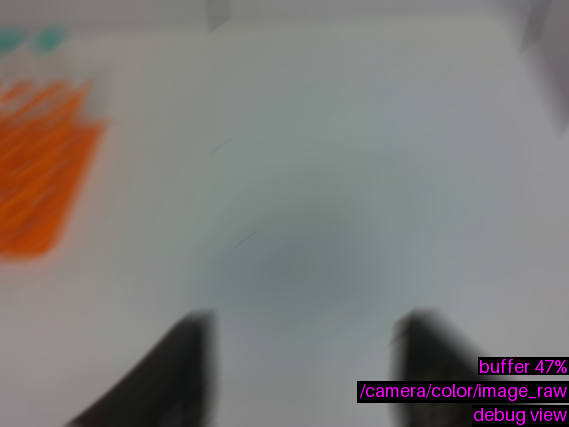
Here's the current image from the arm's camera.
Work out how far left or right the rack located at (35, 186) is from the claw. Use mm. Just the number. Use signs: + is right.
-196
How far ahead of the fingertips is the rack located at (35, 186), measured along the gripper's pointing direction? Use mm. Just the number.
325
